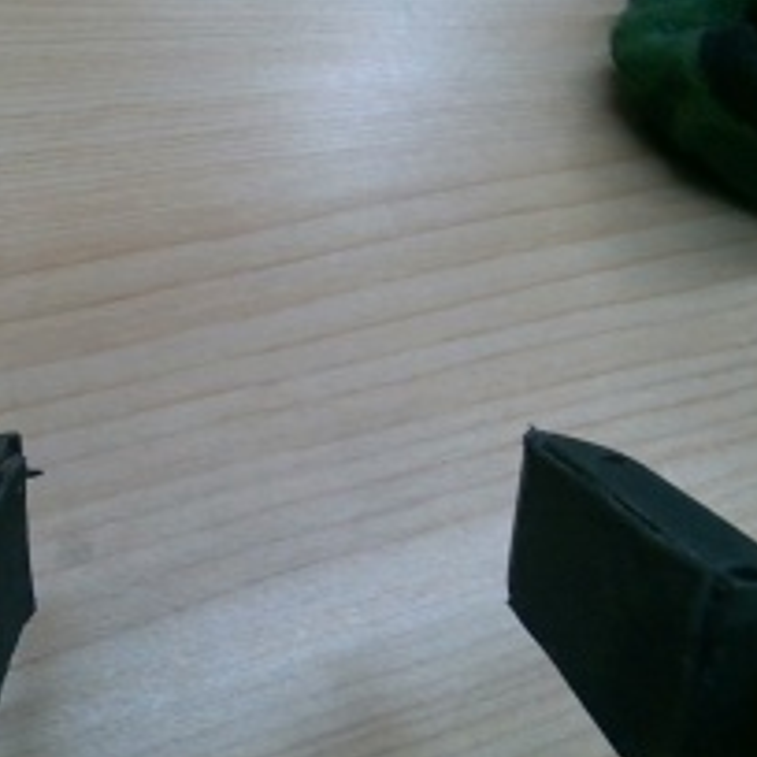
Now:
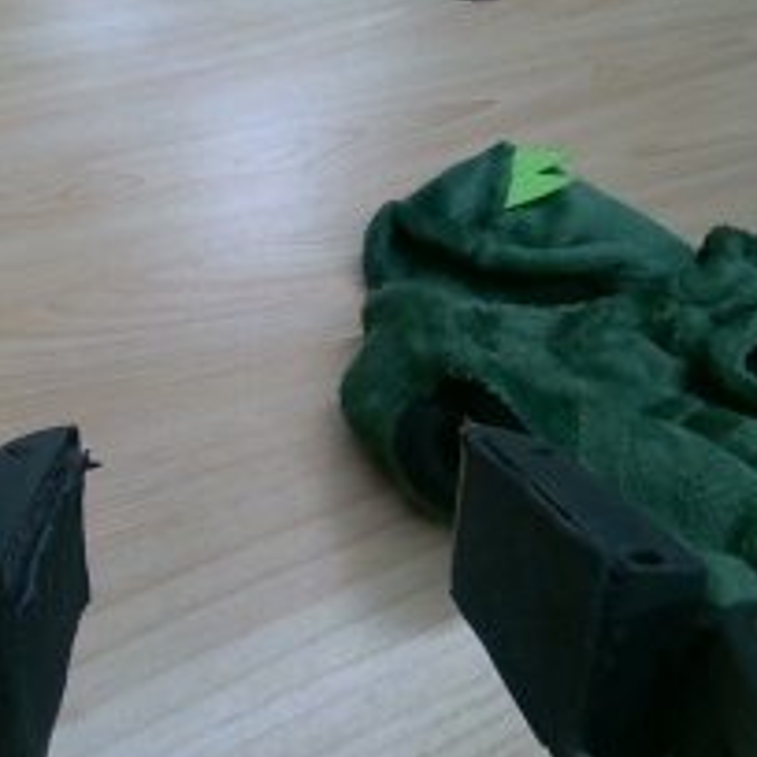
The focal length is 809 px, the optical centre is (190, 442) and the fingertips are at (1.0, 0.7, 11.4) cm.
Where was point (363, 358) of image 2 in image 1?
[644, 1]
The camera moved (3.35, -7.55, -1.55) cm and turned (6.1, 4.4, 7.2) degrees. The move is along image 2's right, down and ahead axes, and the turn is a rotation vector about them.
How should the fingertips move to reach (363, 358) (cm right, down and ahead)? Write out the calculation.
Same point in image 1: (644, 1)
Lens distortion: small
With the camera's turn undone = (644, 1) rotated by (-6.1, -4.4, -7.2) degrees = (497, 76)
Disparity in y = 76 - 358 = -282 px
Pixels from centre = 76 - 442 = -366 px
Depth = (focal length * move down - pixels from centre * move ahead) / disparity = (809 * (-7.55) - (-366) * (-1.55)) / (-282) = (-6107.95 - 567.3) / (-282) = -6675.25 / (-282) = 23.7 cm
Right of the camera = (x - centre x) * depth / focal length = (363 - 190) * 23.7 / 809 = 5.1 cm
Down from the camera = (y - centre y) * depth / focal length = (358 - 442) * 23.7 / 809 = -2.5 cm
Offset = (right, down, depth) - fingertips = (5.1, -2.5, 23.7) - (1.0, 0.7, 11.4) = (4.1, -3.2, 12.3) cm
Would the fingertips close on that exact spot? no
